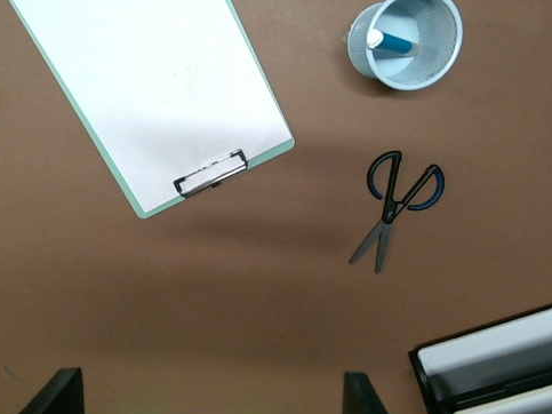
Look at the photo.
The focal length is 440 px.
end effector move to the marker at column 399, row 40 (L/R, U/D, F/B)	right by 16.7 cm, up by 20.8 cm, forward by 30.1 cm
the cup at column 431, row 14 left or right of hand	right
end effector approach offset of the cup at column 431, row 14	30.5 cm
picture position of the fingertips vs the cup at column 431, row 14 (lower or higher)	lower
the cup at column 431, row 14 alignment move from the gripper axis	right by 20.0 cm, up by 23.5 cm
